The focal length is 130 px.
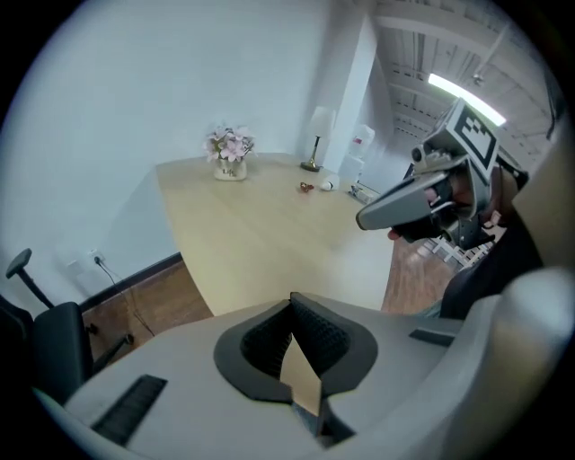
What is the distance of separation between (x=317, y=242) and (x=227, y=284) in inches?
8.01

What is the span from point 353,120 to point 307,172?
49.07 inches

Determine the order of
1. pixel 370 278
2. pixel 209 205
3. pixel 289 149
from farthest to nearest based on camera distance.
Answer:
pixel 289 149, pixel 209 205, pixel 370 278

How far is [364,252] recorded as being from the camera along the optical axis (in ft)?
1.004

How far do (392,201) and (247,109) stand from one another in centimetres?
99.6

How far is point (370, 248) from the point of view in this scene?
0.324 metres

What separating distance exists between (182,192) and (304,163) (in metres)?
0.723

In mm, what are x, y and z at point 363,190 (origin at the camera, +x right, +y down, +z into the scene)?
(364, -178, 591)

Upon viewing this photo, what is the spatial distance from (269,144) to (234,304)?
1.123 m

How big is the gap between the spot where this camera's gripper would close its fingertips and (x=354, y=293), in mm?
166

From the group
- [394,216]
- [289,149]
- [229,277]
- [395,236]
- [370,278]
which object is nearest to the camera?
[394,216]

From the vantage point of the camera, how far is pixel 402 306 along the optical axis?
97.6cm

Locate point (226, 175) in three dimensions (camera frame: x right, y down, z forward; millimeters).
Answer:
(-219, -188, 446)

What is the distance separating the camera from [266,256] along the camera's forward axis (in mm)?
244

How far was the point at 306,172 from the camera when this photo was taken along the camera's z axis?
745 millimetres

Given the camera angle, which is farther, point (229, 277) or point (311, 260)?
point (311, 260)

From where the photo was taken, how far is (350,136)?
4.737 ft

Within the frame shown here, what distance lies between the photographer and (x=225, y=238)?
0.836 ft

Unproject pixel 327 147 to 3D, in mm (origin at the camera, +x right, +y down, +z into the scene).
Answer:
(388, -786, 1184)

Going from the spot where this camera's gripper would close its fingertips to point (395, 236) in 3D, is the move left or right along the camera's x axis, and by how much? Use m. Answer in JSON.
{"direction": "right", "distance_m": 0.136}

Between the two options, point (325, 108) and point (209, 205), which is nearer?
point (209, 205)

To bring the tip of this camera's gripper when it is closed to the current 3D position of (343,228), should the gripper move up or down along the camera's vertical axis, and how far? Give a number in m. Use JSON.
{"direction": "up", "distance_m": 0.051}

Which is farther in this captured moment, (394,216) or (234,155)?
(234,155)

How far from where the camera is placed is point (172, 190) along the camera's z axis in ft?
1.152

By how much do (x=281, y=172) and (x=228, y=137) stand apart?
1.088 feet

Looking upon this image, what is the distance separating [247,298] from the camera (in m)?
0.177

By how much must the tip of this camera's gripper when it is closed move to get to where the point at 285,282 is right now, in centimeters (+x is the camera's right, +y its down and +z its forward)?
(-1.2, 3.6, 10.0)
